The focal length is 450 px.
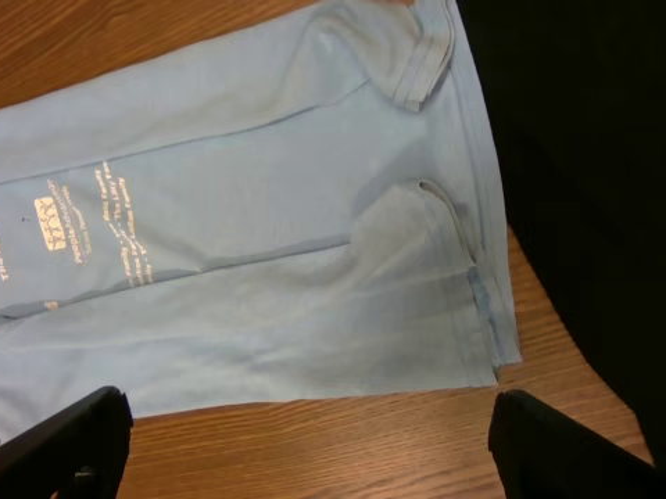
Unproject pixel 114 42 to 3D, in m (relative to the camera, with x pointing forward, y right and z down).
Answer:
(0.302, -0.151, -0.144)

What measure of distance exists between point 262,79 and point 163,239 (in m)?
0.132

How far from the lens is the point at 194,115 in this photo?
0.980 ft

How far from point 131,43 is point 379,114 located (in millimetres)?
178

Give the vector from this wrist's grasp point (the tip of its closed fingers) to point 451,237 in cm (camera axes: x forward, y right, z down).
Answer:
(18.3, 7.7, -4.2)

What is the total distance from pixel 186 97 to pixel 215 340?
0.171m

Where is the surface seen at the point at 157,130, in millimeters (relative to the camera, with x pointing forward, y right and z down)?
(305, -122, -82)

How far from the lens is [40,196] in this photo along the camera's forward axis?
1.087ft

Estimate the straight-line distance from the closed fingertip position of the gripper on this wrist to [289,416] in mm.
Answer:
245

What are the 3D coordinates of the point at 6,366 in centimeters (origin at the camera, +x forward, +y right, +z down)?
(36.4, -27.7, 9.9)

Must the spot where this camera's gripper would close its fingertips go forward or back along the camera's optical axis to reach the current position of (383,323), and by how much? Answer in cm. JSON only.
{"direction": "forward", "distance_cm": 20.2}

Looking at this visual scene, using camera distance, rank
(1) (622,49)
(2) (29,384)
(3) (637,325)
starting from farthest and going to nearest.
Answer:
(2) (29,384), (3) (637,325), (1) (622,49)

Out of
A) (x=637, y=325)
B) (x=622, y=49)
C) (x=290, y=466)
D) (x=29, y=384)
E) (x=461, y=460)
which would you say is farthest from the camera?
(x=29, y=384)

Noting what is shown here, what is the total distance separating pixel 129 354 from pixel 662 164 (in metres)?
0.365

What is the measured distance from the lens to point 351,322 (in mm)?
301

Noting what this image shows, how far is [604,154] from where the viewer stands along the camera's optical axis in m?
0.246

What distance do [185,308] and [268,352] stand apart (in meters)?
0.069

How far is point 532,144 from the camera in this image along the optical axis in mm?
255

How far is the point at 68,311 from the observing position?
1.126 feet

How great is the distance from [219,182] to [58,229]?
0.140m

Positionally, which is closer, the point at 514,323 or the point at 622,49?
the point at 622,49

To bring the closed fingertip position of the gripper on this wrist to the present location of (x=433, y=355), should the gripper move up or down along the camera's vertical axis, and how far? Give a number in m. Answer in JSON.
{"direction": "down", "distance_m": 0.034}

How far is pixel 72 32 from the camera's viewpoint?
0.306 meters

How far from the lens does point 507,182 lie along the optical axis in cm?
26.6

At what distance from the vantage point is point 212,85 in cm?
29.3

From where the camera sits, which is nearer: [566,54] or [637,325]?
[566,54]

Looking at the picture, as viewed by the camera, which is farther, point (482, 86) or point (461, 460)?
point (461, 460)
